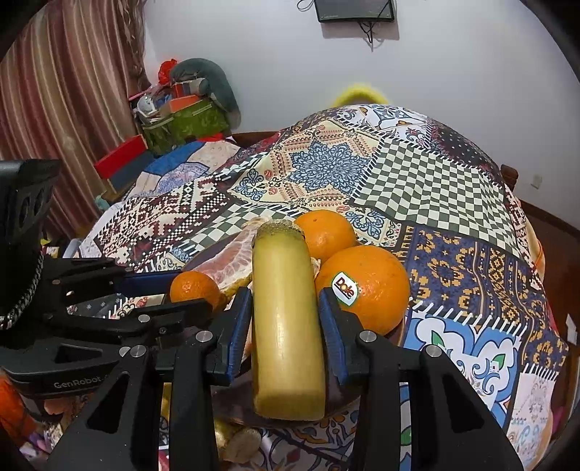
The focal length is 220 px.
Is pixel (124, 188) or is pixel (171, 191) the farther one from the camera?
Pixel (124, 188), by depth.

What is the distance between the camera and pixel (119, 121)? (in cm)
I'd estimate 116.7 cm.

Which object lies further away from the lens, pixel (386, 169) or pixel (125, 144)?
Pixel (125, 144), I'd say.

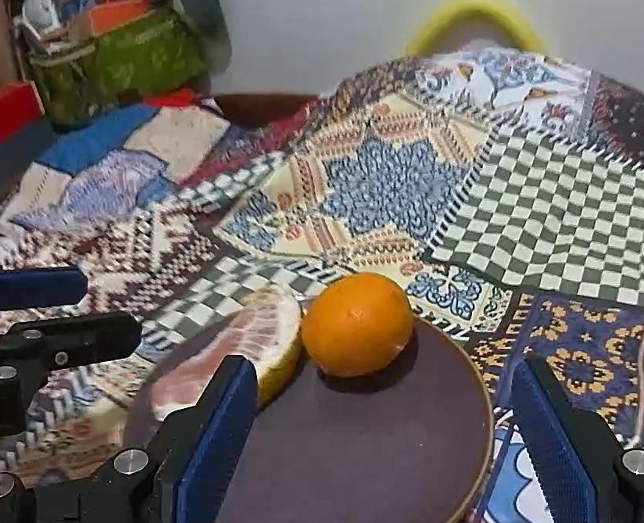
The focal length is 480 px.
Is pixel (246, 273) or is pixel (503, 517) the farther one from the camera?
Pixel (246, 273), by depth.

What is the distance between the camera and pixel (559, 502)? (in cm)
I'd estimate 7.4 cm.

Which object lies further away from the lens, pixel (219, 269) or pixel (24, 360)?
Pixel (219, 269), I'd say.

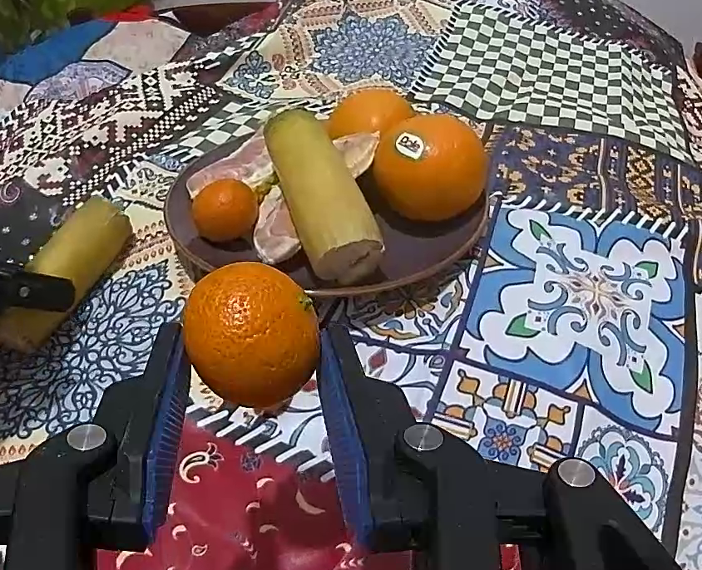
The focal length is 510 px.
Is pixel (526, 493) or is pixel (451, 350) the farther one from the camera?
Pixel (451, 350), by depth.

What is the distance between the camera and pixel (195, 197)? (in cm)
I'd estimate 27.6 cm.

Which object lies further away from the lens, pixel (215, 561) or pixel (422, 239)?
Pixel (422, 239), I'd say.

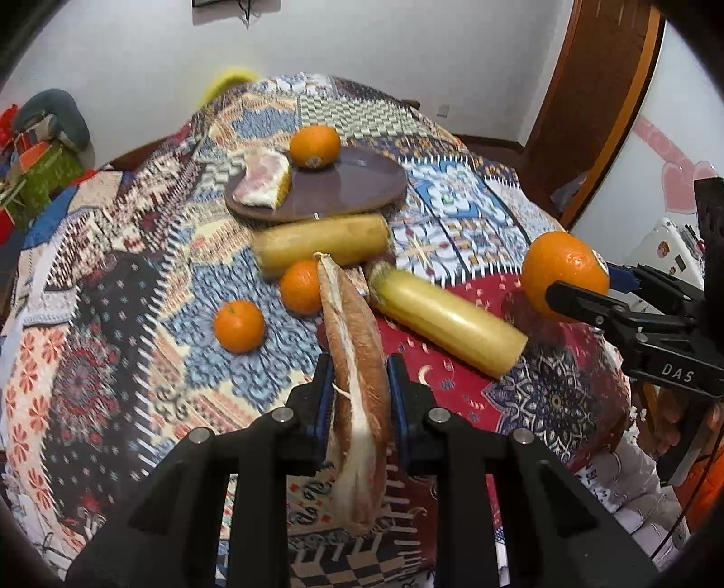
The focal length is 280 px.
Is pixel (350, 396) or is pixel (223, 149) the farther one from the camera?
Pixel (223, 149), by depth.

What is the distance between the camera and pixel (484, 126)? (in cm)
I'd estimate 166.1 cm.

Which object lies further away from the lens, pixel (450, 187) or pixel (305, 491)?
Pixel (450, 187), I'd say.

